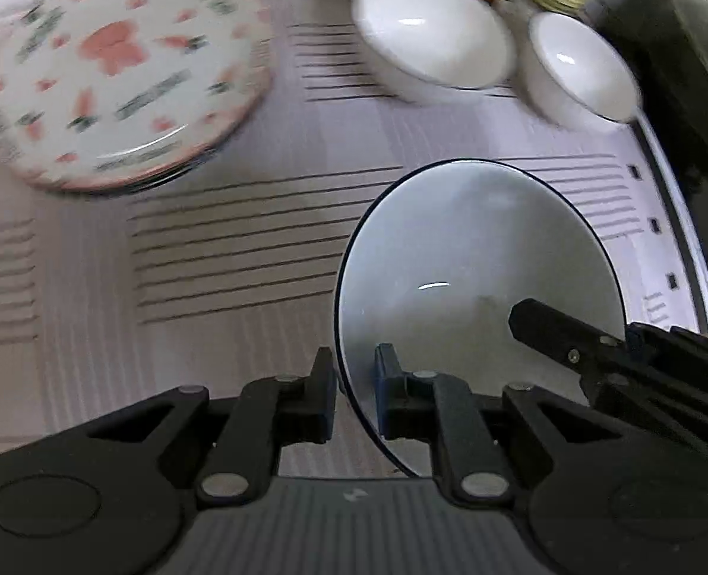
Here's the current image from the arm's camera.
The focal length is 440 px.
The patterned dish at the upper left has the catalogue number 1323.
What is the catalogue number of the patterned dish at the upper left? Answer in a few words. 1323
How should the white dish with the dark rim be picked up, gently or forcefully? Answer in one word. Gently
Need depth of the point at pixel (702, 82) from the camera. Answer in mm. ~327 mm.
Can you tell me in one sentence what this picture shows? A black gripper reaches around a white dish with a dark rim on a striped surface, with a patterned plate and two white bowls or cups nearby.
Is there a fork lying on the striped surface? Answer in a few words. No, there isn't.
